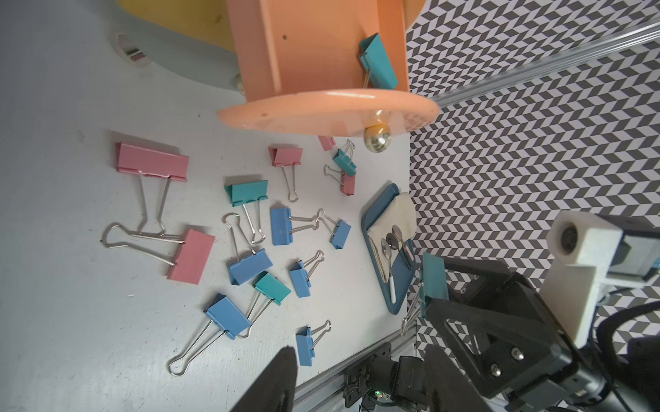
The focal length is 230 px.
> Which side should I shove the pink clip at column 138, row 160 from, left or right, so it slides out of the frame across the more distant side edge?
left
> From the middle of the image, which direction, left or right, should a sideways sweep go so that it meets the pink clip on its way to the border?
left
